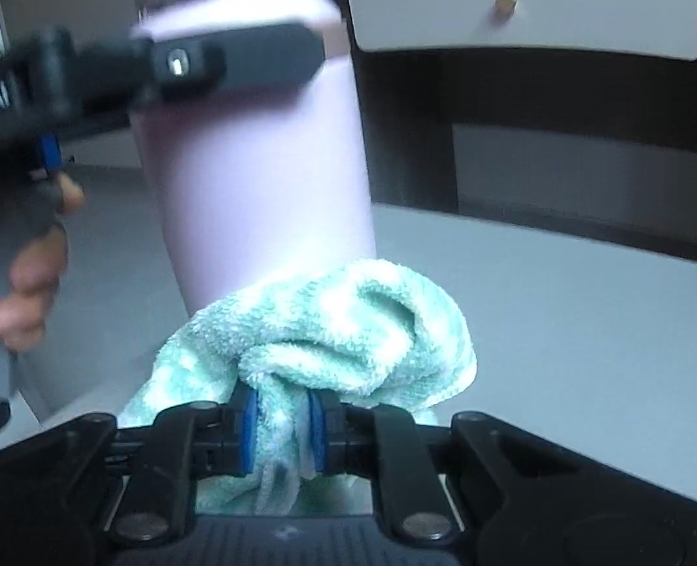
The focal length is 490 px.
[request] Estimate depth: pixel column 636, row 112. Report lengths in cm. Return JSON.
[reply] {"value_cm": 106.0}
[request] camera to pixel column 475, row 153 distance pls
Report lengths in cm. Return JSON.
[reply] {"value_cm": 143.5}
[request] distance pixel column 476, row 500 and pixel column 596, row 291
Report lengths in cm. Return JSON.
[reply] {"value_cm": 23.6}
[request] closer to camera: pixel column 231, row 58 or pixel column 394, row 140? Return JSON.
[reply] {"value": "pixel column 231, row 58"}
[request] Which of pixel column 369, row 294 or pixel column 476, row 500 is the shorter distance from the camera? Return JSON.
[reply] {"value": "pixel column 476, row 500"}
